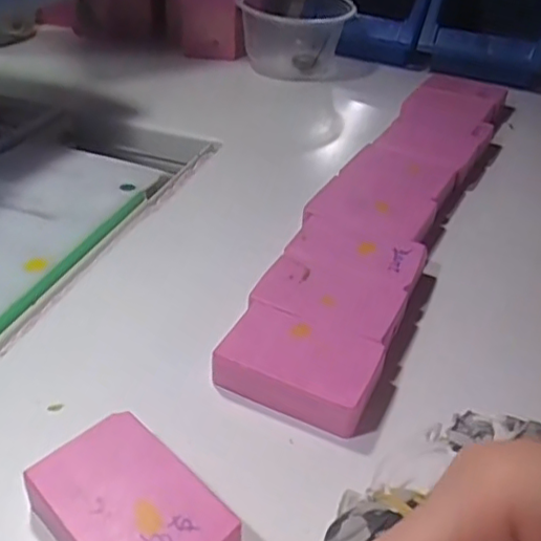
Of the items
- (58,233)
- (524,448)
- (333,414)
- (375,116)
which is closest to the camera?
(524,448)

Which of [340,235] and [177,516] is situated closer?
[177,516]

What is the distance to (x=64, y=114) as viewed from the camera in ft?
1.76

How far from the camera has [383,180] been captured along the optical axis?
1.384 feet

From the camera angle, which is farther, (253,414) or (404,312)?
(404,312)

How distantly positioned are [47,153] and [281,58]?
26.5 cm

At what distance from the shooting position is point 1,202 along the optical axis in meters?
0.39

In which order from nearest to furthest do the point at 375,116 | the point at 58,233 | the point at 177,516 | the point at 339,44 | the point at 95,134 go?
the point at 177,516 → the point at 58,233 → the point at 95,134 → the point at 375,116 → the point at 339,44

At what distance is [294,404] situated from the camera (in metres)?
0.28

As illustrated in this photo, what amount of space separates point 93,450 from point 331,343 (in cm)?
11.4

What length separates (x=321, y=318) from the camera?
308mm

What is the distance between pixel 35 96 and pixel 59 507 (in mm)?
416

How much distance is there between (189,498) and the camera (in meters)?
0.23

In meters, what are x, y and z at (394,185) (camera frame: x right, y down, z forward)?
(0.081, -0.056, 0.419)

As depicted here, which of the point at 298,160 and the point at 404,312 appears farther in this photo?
the point at 298,160

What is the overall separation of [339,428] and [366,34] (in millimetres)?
491

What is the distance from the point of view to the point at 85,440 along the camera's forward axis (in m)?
0.24

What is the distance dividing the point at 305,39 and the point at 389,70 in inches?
3.80

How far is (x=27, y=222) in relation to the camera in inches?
14.85

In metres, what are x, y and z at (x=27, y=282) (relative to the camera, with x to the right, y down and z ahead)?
(-0.126, 0.006, 0.335)

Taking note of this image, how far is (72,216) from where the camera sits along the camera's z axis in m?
0.38

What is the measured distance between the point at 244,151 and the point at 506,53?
0.853 ft

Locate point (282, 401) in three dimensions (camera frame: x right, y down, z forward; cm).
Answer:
(0.5, 5.7, 28.1)
